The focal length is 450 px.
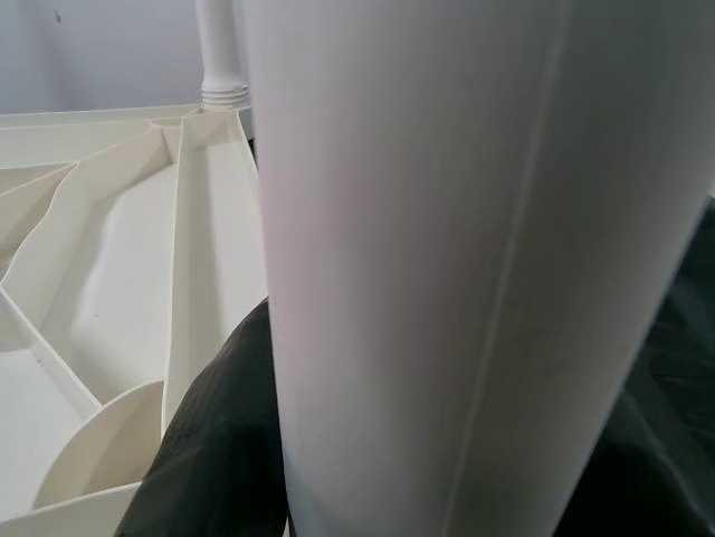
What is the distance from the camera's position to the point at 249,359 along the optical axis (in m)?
0.065

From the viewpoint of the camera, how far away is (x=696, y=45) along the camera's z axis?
39 millimetres

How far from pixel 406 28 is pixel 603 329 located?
0.129 ft

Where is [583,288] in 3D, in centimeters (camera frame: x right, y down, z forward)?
(2.4, 0.3, 4.8)

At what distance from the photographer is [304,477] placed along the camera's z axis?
0.059 meters

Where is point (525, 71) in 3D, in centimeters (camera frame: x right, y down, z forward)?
(1.5, -1.7, 4.0)

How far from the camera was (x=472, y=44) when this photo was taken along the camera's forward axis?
0.039 m

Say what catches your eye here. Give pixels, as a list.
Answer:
- ribbed underside (101,291)

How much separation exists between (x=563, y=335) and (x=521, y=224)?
1.5 cm

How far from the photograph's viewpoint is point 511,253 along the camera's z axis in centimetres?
4.6

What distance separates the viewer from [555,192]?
0.043 meters

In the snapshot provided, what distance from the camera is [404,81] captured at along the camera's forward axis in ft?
0.137

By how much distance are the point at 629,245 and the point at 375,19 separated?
0.112 ft

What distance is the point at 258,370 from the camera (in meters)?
0.064

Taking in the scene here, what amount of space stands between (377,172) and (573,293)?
0.025 m
